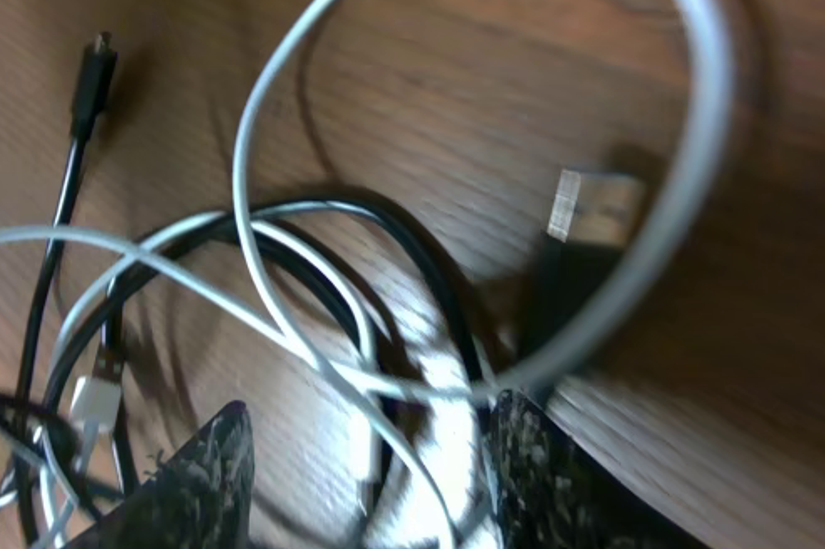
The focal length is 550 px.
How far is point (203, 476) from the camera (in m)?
0.07
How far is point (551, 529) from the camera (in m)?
0.07
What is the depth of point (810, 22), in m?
0.08
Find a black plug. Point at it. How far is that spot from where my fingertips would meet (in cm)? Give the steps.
Where the fingertips would meet: pixel (360, 456), depth ≈ 9.5 cm
Black plug: pixel (101, 57), depth ≈ 15.7 cm
Forward = object depth − fingertip depth = 15.7 − 9.5 = 6.2 cm
Right of the fingertips ≈ -7.5 cm
Down from the fingertips ≈ -9.3 cm
Straight-line distance = √(forward² + right² + down²) = √(6.2² + (-7.5)² + (-9.3)²) = 13.5 cm
